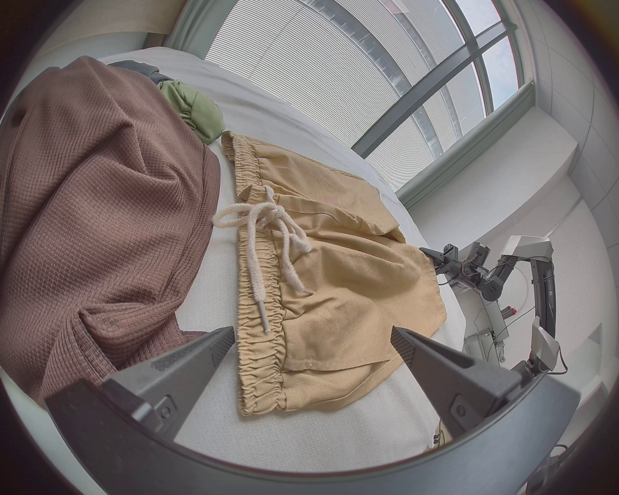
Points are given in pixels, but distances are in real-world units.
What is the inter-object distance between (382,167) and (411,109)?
602 mm

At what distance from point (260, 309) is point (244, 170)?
5.88 inches

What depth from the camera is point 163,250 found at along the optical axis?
8.3cm

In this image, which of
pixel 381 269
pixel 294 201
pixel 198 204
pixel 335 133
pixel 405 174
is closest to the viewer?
pixel 198 204

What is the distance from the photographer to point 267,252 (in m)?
0.129

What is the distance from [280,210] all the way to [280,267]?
4.9 centimetres

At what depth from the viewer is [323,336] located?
0.119 metres

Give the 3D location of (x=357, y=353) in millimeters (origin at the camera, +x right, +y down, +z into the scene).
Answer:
(44, 96, 135)

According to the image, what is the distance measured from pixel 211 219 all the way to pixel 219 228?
13 mm

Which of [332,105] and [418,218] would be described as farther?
[418,218]

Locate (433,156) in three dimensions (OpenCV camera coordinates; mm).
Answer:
(1336, -996, 1387)

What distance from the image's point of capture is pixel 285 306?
0.115 meters

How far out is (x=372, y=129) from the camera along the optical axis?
1183 millimetres

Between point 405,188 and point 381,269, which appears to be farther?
point 405,188

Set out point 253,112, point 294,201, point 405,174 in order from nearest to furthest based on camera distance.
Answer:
point 294,201
point 253,112
point 405,174

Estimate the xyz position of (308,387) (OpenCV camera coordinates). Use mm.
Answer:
(0, 95, 95)

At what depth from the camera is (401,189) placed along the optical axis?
5.392 feet

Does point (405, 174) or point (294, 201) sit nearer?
point (294, 201)

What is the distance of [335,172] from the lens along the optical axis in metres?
0.376

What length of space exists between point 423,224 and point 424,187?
0.436 m

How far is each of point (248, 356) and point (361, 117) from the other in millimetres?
1579

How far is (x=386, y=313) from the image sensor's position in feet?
0.723

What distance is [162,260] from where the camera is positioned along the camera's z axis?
3.12 inches
